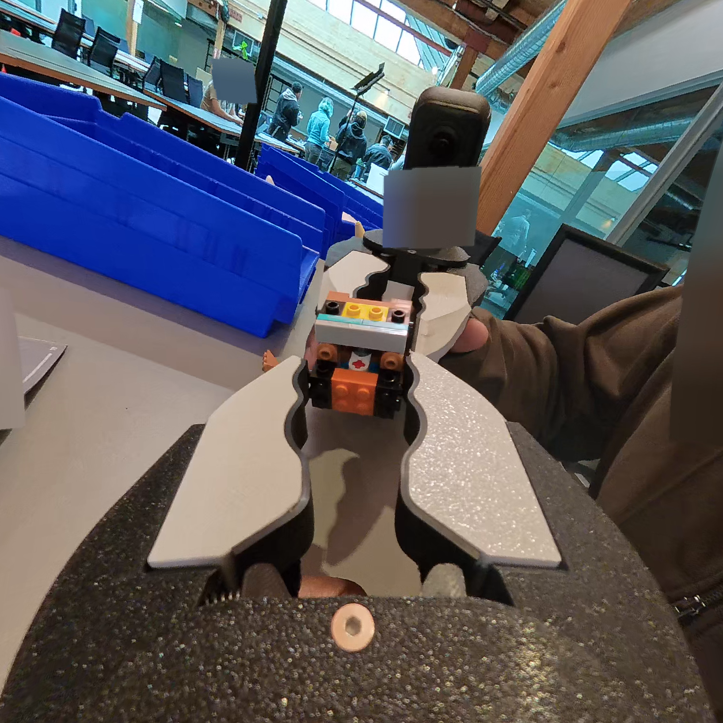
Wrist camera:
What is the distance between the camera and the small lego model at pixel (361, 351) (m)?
roughly 0.130 meters

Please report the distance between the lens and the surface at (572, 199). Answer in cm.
roughly 442.8 centimeters

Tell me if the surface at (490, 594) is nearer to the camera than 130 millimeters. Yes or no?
yes

